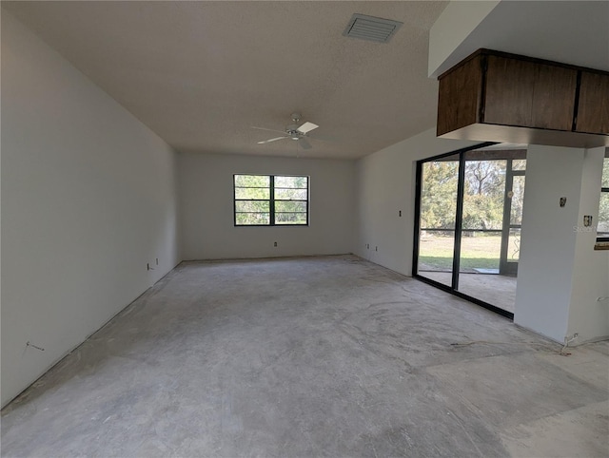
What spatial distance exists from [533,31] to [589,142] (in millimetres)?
1264

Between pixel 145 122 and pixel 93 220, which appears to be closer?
pixel 93 220

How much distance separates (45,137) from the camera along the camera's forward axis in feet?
6.80

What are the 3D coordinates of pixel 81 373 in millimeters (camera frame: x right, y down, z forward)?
(-1699, 1105, 2100)

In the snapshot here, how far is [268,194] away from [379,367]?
17.4ft

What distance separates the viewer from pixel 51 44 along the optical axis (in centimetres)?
209

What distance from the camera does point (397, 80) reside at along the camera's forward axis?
104 inches

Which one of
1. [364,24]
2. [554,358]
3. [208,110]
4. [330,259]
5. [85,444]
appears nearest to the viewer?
[85,444]

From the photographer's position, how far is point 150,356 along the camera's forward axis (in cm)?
234

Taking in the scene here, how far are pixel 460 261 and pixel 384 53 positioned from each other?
3201 mm

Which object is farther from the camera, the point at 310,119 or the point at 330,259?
the point at 330,259

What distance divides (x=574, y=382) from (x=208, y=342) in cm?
295

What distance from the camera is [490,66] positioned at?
5.28 feet

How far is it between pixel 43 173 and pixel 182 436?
2.08m

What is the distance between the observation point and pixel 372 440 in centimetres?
152

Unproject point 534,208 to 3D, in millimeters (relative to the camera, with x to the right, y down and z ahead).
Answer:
(2364, -210, 2836)

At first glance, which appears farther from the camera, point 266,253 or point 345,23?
point 266,253

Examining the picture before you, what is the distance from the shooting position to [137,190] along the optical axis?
3805 millimetres

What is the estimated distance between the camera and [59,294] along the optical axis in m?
2.23

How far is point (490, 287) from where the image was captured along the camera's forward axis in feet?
14.6

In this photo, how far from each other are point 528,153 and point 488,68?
1816 mm

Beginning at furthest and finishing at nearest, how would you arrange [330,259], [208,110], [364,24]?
[330,259] > [208,110] > [364,24]

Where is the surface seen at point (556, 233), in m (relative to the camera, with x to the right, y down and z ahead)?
(2.41, 0.04, 2.63)
